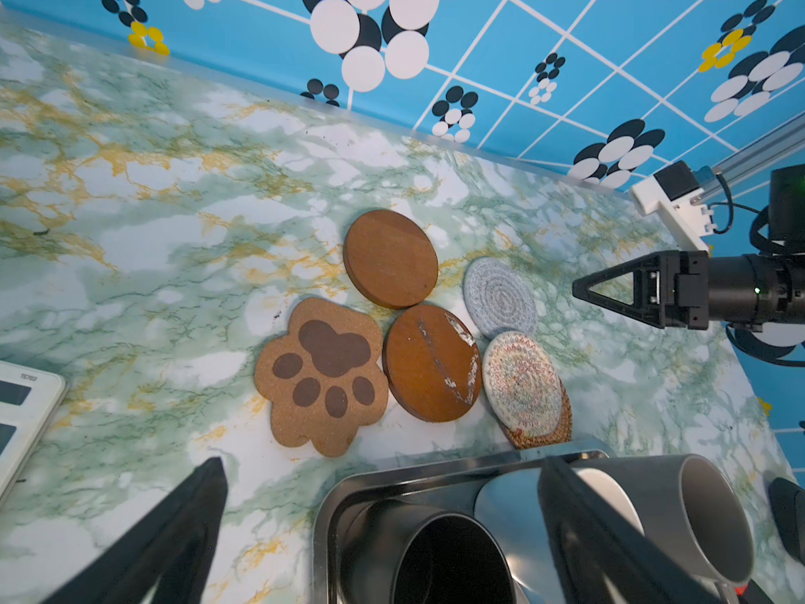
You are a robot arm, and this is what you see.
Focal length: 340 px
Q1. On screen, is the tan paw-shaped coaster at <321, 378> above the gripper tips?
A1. Yes.

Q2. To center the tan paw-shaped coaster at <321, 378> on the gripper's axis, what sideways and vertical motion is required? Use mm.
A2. The gripper should go 48 millimetres to the left and 113 millimetres down.

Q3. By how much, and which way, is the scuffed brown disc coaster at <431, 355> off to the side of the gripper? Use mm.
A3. I'd say 55 millimetres to the right.

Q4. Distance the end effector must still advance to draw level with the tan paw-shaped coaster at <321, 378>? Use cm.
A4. About 16.4 centimetres, forward only.

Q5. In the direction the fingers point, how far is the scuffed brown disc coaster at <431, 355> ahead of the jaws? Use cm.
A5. 21.1 centimetres from the fingertips.

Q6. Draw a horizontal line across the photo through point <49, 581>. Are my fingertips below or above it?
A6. In the photo, the fingertips are above point <49, 581>.

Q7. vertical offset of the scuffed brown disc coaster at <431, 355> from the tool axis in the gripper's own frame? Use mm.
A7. Go 128 millimetres down.

